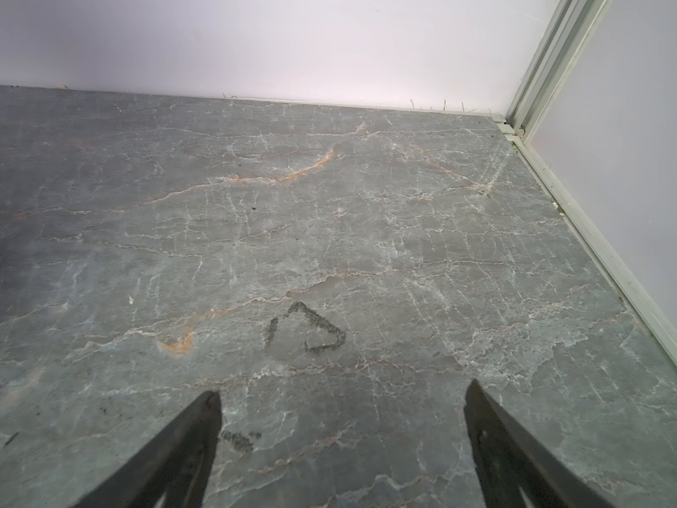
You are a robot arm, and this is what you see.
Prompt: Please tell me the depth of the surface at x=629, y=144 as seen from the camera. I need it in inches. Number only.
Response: 11.1

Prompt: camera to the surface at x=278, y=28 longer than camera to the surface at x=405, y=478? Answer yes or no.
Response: Yes.

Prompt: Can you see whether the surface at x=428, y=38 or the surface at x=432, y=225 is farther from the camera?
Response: surface at x=428, y=38

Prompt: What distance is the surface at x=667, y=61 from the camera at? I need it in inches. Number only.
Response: 9.8

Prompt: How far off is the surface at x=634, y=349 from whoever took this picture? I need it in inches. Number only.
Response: 7.4

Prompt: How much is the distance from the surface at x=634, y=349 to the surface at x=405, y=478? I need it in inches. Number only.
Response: 6.9

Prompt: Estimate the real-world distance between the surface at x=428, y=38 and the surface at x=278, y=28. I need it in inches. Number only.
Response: 7.6

